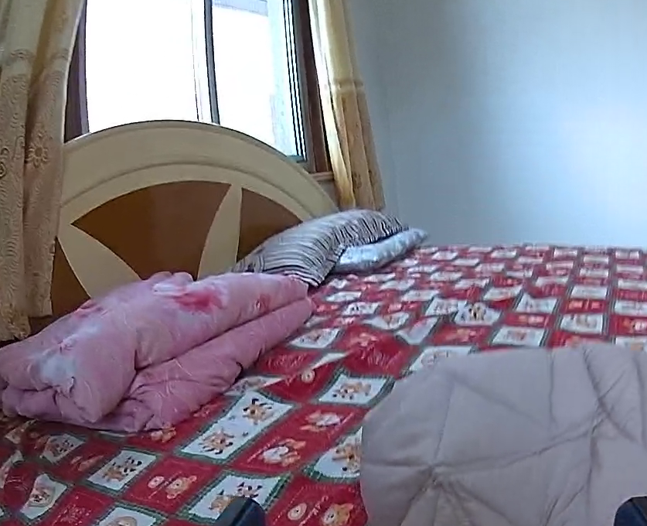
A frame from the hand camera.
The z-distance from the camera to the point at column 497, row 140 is 233.1 cm.
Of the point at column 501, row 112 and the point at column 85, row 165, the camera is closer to the point at column 85, row 165.
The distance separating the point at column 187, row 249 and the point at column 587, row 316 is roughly 109.8 cm.
